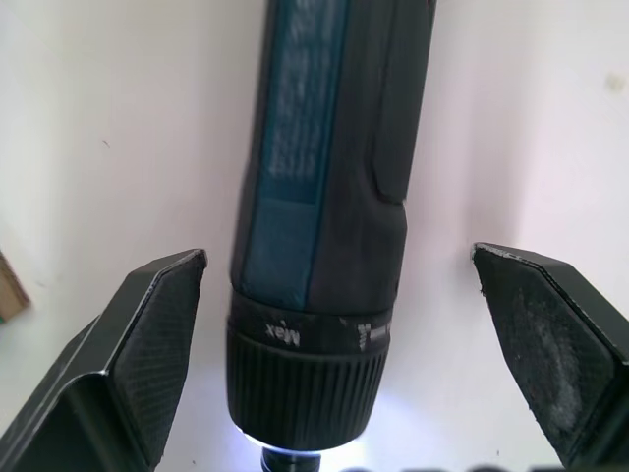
How far from the camera would you say the spot at pixel (262, 334) is, in m? Tell me briefly.
Answer:
Approximately 0.083 m.
How far from the spot at pixel (186, 329) is the spot at pixel (316, 267), in m? Tell me briefly.
Answer:
Close to 0.037 m.
Find the distance between the spot at pixel (338, 188) and the spot at pixel (459, 129). Answer in m. Tell me briefly.
Answer:
Approximately 0.047 m.
Please estimate how far the spot at pixel (340, 127) lies from the spot at pixel (262, 334). Answer in m. Tell me briefly.
Answer:
Best guess: 0.046 m.
The spot at pixel (186, 329) is how far from the camera, in m? Tell me briefly.
Answer:
0.091 m, roughly.
What's the depth of the spot at pixel (316, 267) in this frame, in m? Tell me briefly.
Answer:
Its depth is about 0.079 m.
